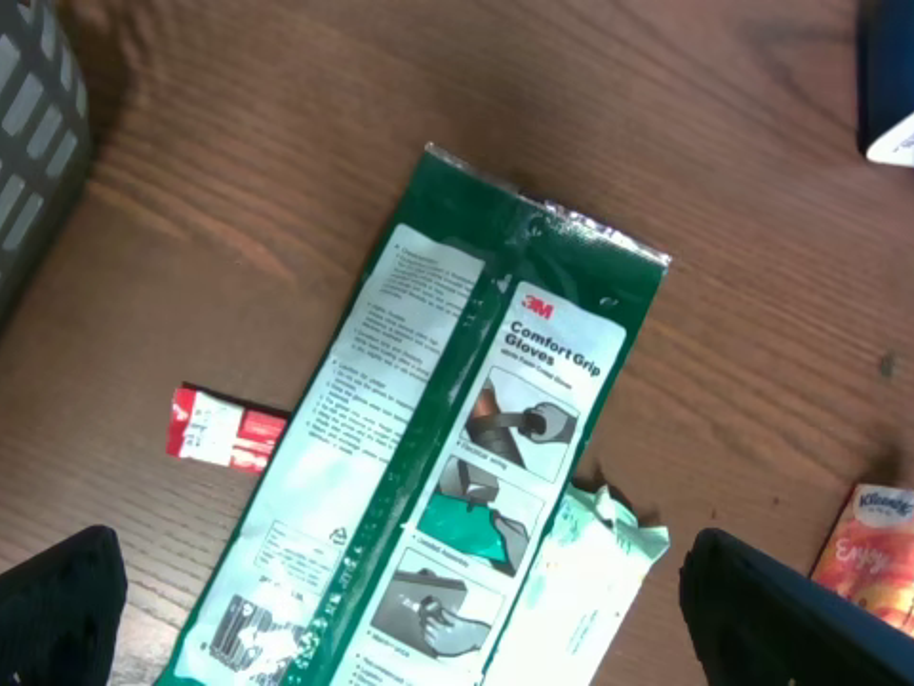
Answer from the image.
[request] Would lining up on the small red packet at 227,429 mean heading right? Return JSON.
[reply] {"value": false}
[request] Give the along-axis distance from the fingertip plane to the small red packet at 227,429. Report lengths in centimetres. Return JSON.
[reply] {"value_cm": 18.8}
